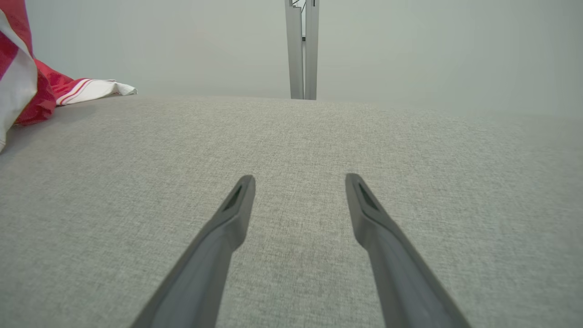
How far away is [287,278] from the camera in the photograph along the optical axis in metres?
0.127

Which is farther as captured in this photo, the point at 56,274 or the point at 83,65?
the point at 83,65

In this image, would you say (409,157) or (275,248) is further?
(409,157)

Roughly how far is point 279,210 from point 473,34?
58.7 cm

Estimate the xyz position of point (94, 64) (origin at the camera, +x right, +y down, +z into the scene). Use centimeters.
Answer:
(-66.6, -33.2, 73.3)

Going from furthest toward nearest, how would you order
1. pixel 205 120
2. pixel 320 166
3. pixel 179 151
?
pixel 205 120
pixel 179 151
pixel 320 166

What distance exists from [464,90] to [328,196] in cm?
57.0

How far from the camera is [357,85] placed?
58.9cm

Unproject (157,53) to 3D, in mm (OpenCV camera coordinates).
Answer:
(-402, -326, 661)

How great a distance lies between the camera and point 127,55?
68.7 cm

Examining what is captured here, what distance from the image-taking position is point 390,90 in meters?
0.577

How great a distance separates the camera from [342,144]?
0.225 metres

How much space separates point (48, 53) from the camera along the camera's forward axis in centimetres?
74.8

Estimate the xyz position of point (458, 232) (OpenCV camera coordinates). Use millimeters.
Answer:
(108, 45, 144)

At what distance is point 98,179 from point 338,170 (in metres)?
0.215

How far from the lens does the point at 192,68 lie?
0.665 meters

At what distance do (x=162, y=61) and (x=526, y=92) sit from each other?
3.171 feet

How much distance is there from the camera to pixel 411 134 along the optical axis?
0.787 ft

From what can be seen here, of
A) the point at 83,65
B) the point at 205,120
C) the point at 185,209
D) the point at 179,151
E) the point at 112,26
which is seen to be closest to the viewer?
the point at 185,209

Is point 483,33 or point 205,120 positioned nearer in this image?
point 205,120

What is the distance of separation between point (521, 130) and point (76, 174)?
46.8 centimetres

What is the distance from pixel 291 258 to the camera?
13.5 centimetres

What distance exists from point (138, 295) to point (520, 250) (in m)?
0.228
